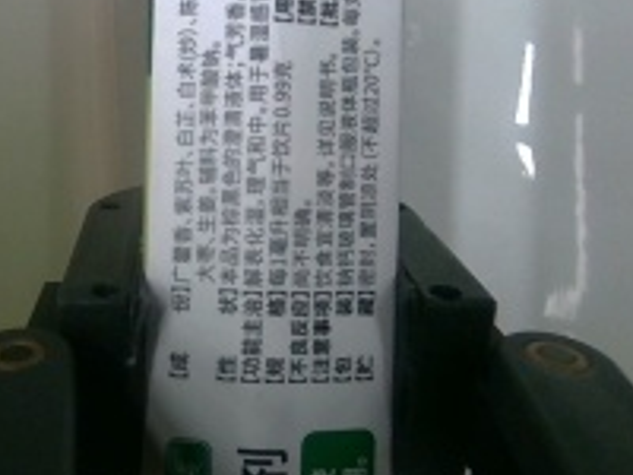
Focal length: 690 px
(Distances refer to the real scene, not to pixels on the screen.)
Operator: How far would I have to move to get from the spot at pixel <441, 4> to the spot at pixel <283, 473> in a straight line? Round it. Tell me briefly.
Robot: roughly 13cm
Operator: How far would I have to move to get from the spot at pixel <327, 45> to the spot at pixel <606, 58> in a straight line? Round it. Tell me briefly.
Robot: roughly 13cm
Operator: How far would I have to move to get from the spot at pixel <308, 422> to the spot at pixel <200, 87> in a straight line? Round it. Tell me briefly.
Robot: roughly 4cm
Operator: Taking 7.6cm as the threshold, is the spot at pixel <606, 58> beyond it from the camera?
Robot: yes
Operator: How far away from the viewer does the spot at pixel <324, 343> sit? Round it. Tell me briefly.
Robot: The depth is 8cm.
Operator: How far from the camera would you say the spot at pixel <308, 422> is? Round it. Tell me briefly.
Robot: Close to 8cm.
